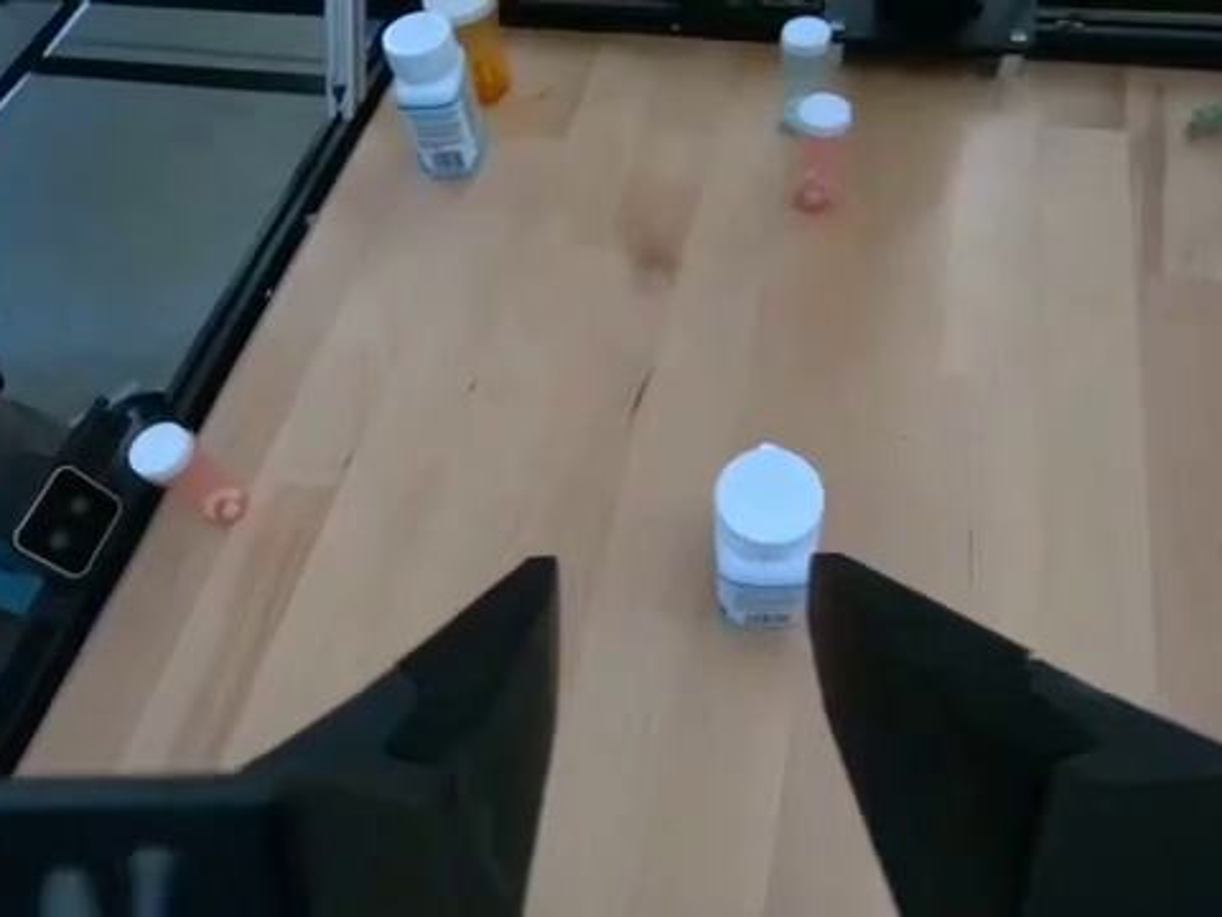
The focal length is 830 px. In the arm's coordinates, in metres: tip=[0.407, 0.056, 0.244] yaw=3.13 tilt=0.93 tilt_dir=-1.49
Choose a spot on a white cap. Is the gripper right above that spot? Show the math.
White cap: pixel (166, 444)
Spot straight below the gripper: (723, 845)
Gap right in the picture ≈ -0.237 m
Gap up in the picture ≈ 0.156 m
Picture right, in the arm's axes = (cos(yaw), sin(yaw)) = (cos(3.13), sin(3.13)) = (-1.000, 0.012)
Picture up, in the arm's axes = (-sin(yaw), cos(yaw)) = (-0.012, -1.000)
Move = gap right · picture right + gap up · picture up = -0.237 · (-1.000, 0.012) + 0.156 · (-0.012, -1.000) = (0.235, -0.159) m
Goal = tip + move = (0.407, 0.056) + (0.235, -0.159) = (0.642, -0.103) m
Distance to move = √(0.235² + (-0.159)²) = 0.284 m
Lined up (within 0.02 m)? 0.284 ≥ 0.02, so no
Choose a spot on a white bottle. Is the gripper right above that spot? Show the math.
White bottle: pixel (436, 103)
Spot straight below the gripper: (723, 845)
Gap right in the picture ≈ -0.140 m
Gap up in the picture ≈ 0.379 m
Picture right, in the arm's axes = (cos(yaw), sin(yaw)) = (cos(3.13), sin(3.13)) = (-1.000, 0.012)
Picture up, in the arm's axes = (-sin(yaw), cos(yaw)) = (-0.012, -1.000)
Move = gap right · picture right + gap up · picture up = -0.140 · (-1.000, 0.012) + 0.379 · (-0.012, -1.000) = (0.135, -0.381) m
Goal = tip + move = (0.407, 0.056) + (0.135, -0.381) = (0.542, -0.325) m
Distance to move = √(0.135² + (-0.381)²) = 0.404 m
Lined up (within 0.02 m)? 0.404 ≥ 0.02, so no
